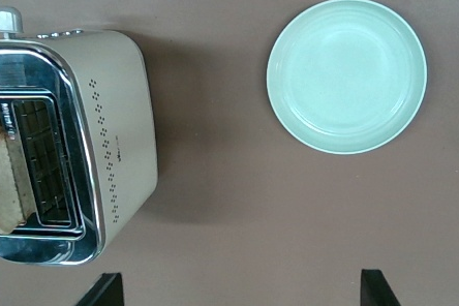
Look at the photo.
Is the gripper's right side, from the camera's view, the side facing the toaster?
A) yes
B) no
B
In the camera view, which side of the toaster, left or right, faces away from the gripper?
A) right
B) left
B
